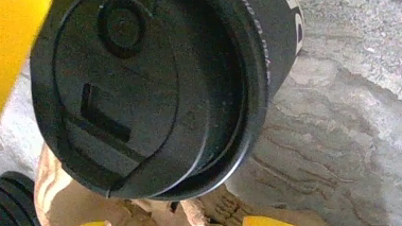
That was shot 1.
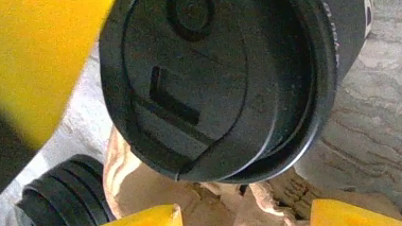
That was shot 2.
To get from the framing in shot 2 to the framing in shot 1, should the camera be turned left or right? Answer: Right.
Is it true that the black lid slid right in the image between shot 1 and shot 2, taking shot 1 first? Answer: Yes.
